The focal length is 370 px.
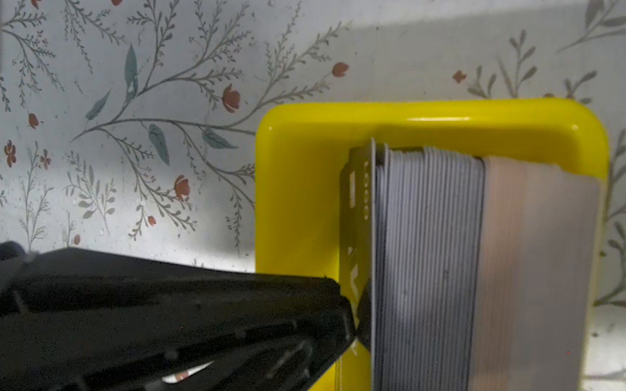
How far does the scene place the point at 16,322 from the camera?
0.085 metres

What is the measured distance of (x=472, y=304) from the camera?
0.269ft

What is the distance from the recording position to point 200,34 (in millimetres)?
190

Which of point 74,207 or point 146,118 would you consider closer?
point 146,118

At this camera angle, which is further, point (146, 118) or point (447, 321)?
point (146, 118)

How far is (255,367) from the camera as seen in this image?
114 millimetres

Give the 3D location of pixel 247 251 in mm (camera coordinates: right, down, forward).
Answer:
(-29, 26, 183)

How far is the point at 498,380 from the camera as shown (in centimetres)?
7.9

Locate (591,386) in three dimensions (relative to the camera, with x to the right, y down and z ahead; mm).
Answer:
(90, 58, 104)

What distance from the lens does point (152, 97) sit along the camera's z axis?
0.695ft

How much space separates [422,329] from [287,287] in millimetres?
41

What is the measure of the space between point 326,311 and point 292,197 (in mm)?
42

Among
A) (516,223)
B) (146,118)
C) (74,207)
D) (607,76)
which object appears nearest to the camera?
(516,223)

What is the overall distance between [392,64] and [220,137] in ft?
0.299

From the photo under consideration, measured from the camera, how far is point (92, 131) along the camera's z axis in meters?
0.244

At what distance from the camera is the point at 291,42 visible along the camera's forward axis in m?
0.161

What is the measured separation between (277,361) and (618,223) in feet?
0.358

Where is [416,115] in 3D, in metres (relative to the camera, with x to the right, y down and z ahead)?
(0.027, -0.019, 0.091)

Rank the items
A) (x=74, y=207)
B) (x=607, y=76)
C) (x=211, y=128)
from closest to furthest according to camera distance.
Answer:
(x=607, y=76)
(x=211, y=128)
(x=74, y=207)

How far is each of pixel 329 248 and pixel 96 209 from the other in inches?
6.75

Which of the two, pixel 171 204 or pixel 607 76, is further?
pixel 171 204

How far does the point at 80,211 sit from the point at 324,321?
21.3 centimetres

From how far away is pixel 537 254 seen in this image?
74 millimetres
